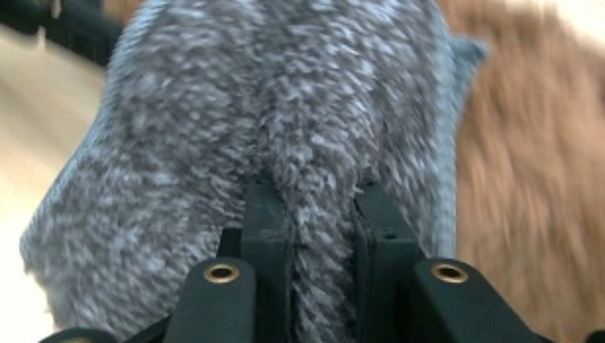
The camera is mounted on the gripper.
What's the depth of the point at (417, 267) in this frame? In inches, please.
approximately 2.9 inches

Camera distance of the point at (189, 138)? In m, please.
approximately 0.101 meters

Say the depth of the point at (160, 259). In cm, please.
approximately 9.4 centimeters

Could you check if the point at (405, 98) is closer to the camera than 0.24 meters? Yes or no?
yes

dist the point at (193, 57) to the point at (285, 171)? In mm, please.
approximately 38 millimeters

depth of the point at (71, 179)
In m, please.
approximately 0.104 meters

